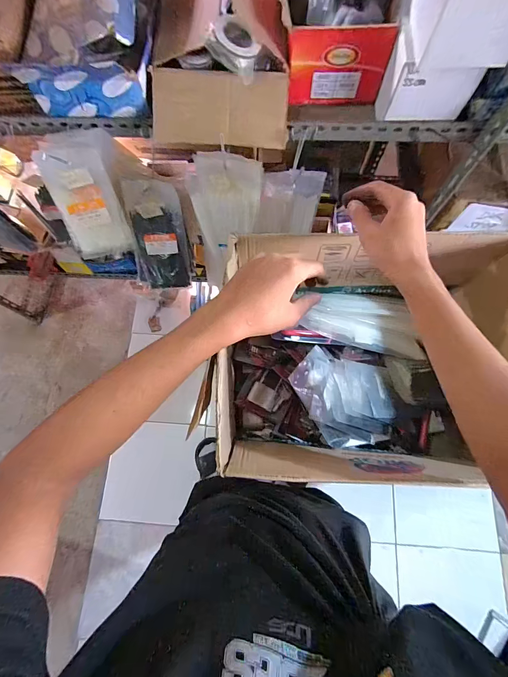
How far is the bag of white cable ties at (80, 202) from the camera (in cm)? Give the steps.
Opposite edges: (86, 130), (87, 259)
Real span ≈ 22.4 cm
Span in the image = √((87 - 86)² + (259 - 130)²) = 129 px
Focal length ≈ 320 px
Distance = focal length × real span / span in the image = 320 × 22.4 / 129 = 55.6 cm
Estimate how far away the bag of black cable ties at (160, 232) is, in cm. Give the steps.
Opposite edges: (146, 176), (171, 288)
Real span ≈ 22.6 cm
Span in the image = √((171 - 146)² + (288 - 176)²) = 115 px
Distance = focal length × real span / span in the image = 320 × 22.6 / 115 = 62.9 cm
